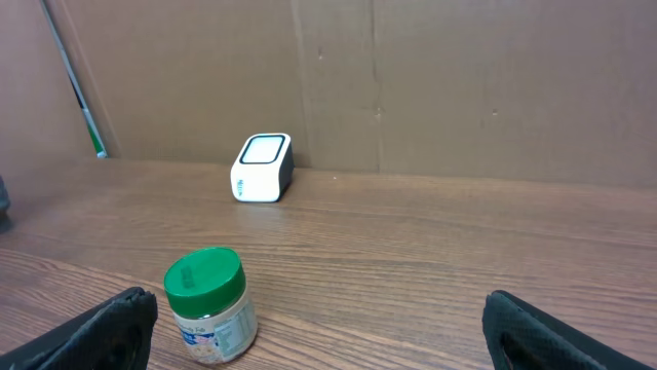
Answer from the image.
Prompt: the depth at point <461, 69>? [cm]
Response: 52.3 cm

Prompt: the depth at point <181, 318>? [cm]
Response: 26.8 cm

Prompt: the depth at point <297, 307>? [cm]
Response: 34.8 cm

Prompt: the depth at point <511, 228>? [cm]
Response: 43.5 cm

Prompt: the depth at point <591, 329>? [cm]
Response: 28.9 cm

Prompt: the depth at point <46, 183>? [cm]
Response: 79.7 cm

